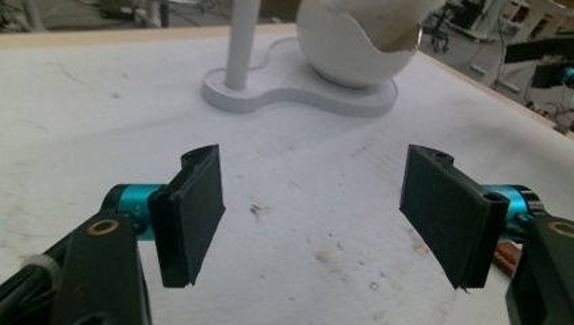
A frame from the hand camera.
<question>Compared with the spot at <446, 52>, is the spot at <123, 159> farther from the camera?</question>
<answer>no</answer>
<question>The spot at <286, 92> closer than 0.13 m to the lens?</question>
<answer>no</answer>
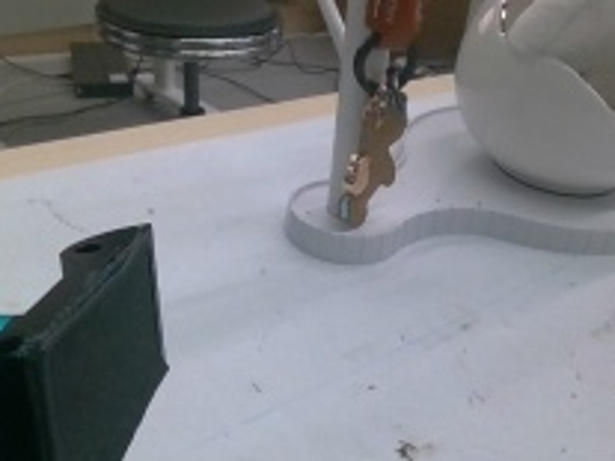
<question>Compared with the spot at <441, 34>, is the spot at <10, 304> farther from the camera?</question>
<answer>no</answer>
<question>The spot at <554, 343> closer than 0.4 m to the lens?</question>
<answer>yes</answer>
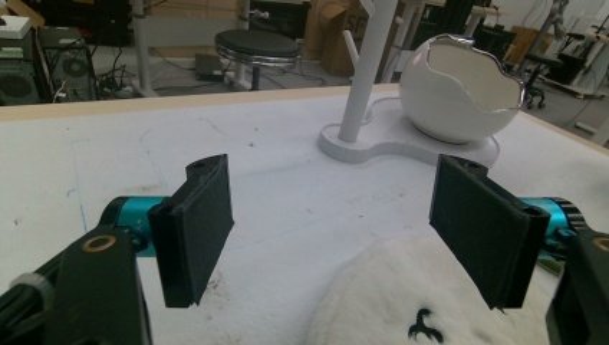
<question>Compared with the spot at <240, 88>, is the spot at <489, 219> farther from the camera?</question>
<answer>no</answer>
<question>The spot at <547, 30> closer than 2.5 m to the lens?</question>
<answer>no</answer>
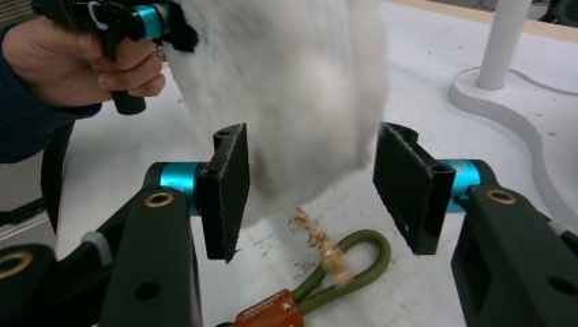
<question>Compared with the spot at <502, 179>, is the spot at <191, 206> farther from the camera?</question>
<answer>no</answer>
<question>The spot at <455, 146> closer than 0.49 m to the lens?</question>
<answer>yes</answer>
